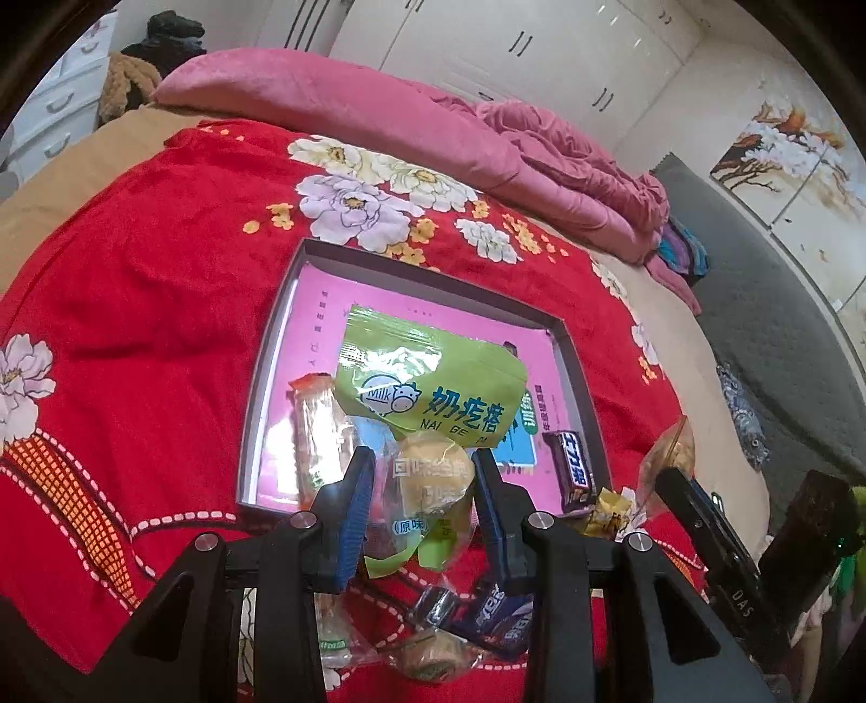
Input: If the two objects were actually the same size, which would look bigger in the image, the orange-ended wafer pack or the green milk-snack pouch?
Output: The green milk-snack pouch
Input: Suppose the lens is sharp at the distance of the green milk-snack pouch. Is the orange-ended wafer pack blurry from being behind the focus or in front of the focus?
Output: Behind the focus
